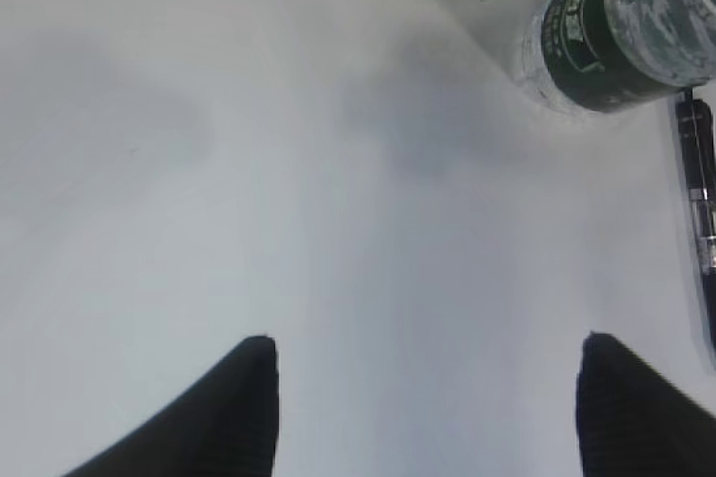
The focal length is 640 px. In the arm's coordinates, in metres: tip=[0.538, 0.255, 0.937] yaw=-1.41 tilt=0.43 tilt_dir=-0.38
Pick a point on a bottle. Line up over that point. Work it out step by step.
Bottle: at (626, 38)
Where the gripper would land: (340, 283)
Gap right in the image ≈ 0.086 m
Gap up in the image ≈ 0.090 m
Image right, in the arm's axes = (cos(yaw), sin(yaw)) = (cos(-1.41), sin(-1.41)) = (0.160, -0.987)
Image up, in the arm's axes = (-sin(yaw), cos(yaw)) = (0.987, 0.160)
Move = gap right × image right + gap up × image up = 0.086 × (0.160, -0.987) + 0.090 × (0.987, 0.160) = (0.103, -0.070) m
Goal = tip + move = (0.538, 0.255) + (0.103, -0.070) = (0.641, 0.185) m
Length of the move = √(0.103² + (-0.070)²) = 0.125 m
Lined up already (within 0.02 m)? 0.125 ≥ 0.02, so no
